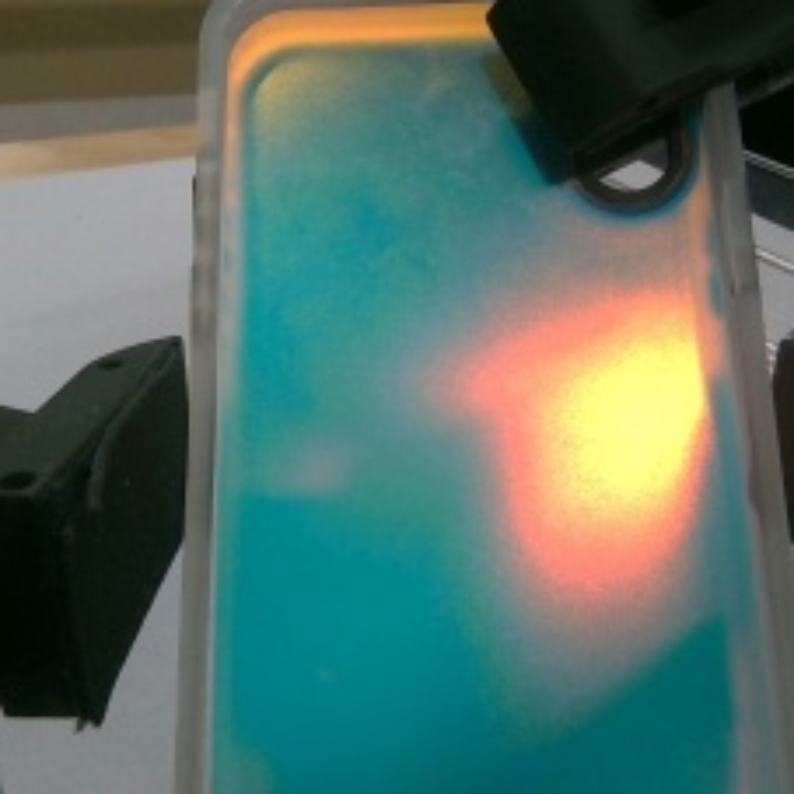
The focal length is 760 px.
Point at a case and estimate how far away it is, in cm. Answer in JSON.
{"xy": [487, 606], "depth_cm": 8.3}
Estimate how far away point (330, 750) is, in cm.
7.8
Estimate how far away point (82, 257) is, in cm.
32.3
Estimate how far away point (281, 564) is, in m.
0.084
